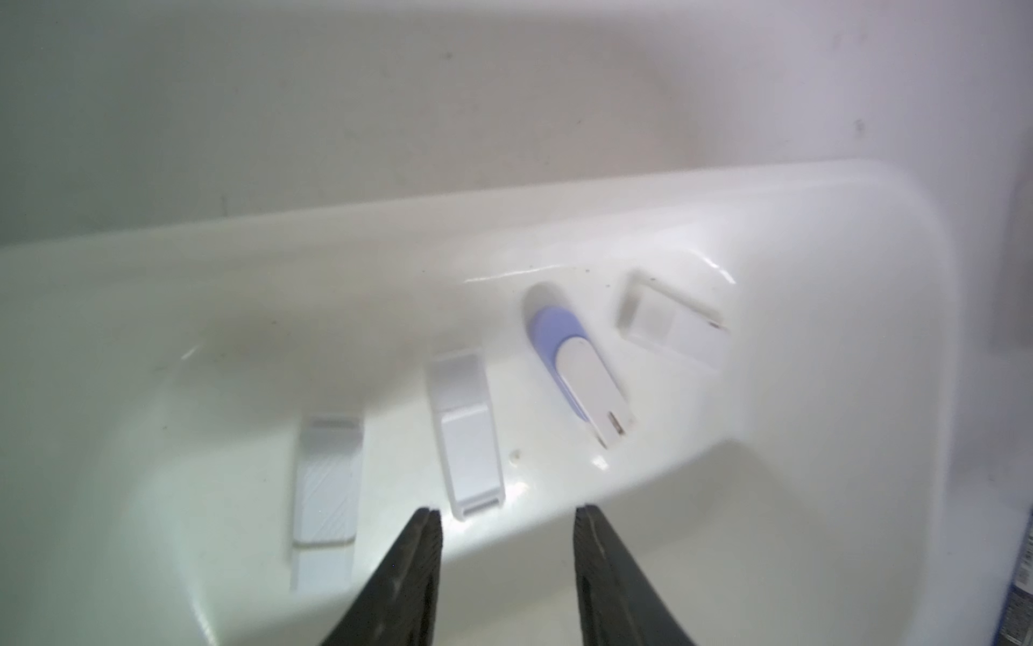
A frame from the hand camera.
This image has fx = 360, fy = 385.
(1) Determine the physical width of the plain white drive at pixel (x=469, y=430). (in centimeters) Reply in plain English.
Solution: The real-world width of the plain white drive at pixel (x=469, y=430) is close to 2.1 cm.
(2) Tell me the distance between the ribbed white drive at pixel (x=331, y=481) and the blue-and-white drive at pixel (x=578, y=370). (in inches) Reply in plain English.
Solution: A string stretched from the ribbed white drive at pixel (x=331, y=481) to the blue-and-white drive at pixel (x=578, y=370) would measure 3.6 in.
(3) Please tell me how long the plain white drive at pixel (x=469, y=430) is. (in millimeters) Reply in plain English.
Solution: Based on the photo, the length of the plain white drive at pixel (x=469, y=430) is estimated at 57 mm.
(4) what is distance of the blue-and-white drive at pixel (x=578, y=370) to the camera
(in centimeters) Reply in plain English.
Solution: The blue-and-white drive at pixel (x=578, y=370) sits 13.4 cm from the camera.
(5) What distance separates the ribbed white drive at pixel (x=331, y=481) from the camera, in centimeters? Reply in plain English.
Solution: From the lens, the ribbed white drive at pixel (x=331, y=481) is about 11.7 cm away.
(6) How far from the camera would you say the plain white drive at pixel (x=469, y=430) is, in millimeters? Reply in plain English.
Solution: The camera sees the plain white drive at pixel (x=469, y=430) at a depth of 128 mm.
